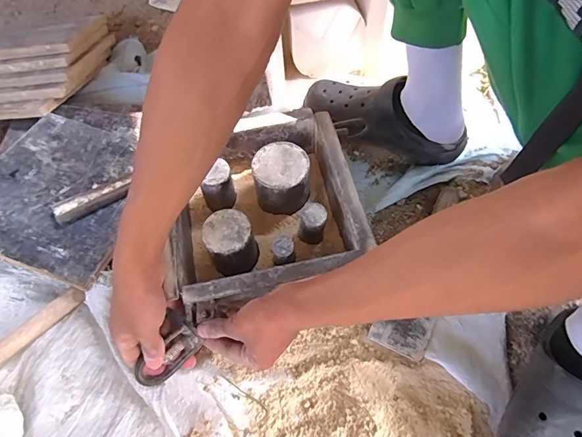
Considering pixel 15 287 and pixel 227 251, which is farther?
pixel 15 287

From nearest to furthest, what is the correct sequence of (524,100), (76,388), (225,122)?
(225,122)
(524,100)
(76,388)

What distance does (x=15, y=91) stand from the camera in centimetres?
65.5

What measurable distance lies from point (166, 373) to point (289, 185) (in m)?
0.259

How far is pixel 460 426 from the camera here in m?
0.422

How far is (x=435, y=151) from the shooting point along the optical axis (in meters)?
0.608

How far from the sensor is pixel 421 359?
459mm

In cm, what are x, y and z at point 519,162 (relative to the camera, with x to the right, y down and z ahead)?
(23.3, -5.7, 39.0)

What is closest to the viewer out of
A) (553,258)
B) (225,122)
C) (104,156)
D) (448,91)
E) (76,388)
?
(553,258)

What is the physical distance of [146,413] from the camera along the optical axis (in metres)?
0.450

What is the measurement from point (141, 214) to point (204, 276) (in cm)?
16.3

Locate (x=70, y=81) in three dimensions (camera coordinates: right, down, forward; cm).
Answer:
(-38.9, -24.1, 67.7)

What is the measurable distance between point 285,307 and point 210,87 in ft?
0.681

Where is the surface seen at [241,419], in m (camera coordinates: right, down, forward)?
(-0.058, 0.232, 0.441)

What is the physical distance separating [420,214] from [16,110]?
68.6cm

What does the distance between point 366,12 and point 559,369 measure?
0.555 m

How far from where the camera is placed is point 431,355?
46.2 cm

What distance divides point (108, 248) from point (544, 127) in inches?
20.47

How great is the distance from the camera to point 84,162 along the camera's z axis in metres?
0.595

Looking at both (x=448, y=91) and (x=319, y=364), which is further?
(x=448, y=91)

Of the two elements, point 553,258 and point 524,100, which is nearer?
point 553,258

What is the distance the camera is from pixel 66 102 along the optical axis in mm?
683

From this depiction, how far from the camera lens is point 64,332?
51.0cm
